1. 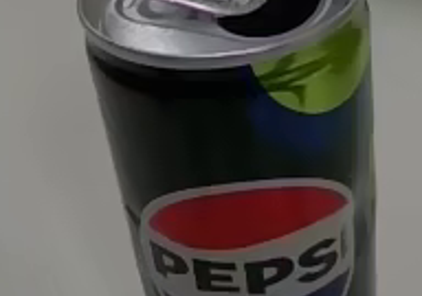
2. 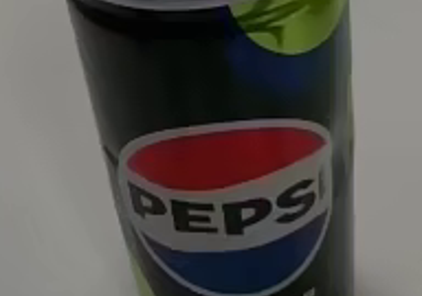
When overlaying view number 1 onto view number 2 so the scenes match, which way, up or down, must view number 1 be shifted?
up
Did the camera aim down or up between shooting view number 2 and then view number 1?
up
